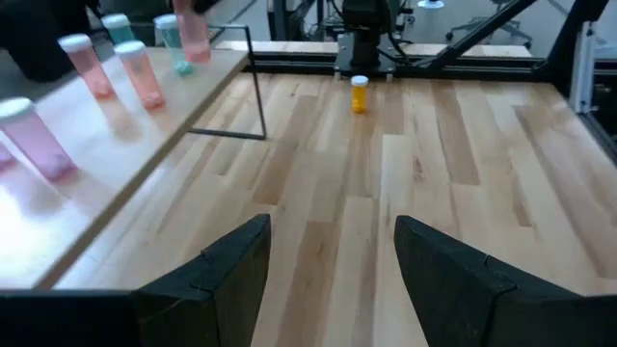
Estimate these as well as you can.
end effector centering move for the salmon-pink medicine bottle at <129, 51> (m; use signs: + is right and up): (-0.184, 0.066)
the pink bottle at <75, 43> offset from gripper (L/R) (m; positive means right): -0.248
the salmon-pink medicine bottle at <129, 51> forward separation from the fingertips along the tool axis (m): 0.221
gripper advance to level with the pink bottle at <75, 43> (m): 0.242
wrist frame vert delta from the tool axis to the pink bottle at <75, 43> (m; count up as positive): 0.074
